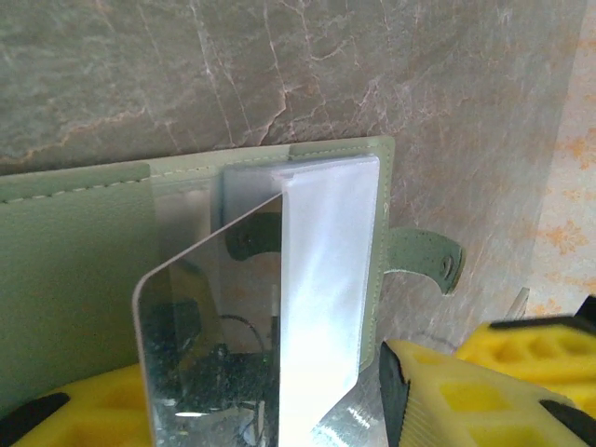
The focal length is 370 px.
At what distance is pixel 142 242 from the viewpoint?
0.261 feet

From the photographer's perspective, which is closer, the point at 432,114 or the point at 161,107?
the point at 161,107

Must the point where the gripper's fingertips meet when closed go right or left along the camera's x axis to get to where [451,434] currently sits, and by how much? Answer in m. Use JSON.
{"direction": "right", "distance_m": 0.022}

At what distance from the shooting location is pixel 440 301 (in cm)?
25.3

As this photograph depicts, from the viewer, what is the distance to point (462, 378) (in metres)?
0.070

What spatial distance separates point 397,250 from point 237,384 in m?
0.118

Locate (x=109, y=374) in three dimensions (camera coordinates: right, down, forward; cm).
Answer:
(-3.7, 3.0, 7.3)

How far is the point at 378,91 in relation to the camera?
0.138 metres

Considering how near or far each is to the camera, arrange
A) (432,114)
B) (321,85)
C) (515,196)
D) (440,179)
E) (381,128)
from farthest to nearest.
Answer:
(515,196) → (440,179) → (432,114) → (381,128) → (321,85)

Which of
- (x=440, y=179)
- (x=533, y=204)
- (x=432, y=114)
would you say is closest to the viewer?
(x=432, y=114)

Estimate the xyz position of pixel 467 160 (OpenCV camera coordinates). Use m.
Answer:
(0.112, -0.041, 0.234)

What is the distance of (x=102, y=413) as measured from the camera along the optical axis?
6.1 centimetres

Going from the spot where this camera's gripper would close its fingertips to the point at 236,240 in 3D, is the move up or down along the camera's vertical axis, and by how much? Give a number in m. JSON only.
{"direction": "up", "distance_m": 0.031}

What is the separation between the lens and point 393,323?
198 mm

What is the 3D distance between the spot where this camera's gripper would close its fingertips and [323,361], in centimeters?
3.7

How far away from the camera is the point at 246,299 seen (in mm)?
83

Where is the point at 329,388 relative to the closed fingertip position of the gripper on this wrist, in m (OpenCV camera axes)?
(0.012, 0.026, 0.041)

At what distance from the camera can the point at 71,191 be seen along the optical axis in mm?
67

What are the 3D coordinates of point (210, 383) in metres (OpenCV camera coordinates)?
(-0.016, 0.031, 0.071)

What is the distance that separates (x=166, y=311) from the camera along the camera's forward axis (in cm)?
6.0

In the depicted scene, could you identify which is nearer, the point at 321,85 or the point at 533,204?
the point at 321,85

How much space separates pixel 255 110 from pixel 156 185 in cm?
3.3

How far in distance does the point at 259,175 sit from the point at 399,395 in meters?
0.058

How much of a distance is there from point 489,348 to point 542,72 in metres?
0.338

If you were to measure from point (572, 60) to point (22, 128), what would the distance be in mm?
603

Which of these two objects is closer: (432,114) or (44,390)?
(44,390)

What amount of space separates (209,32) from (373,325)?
5.74 inches
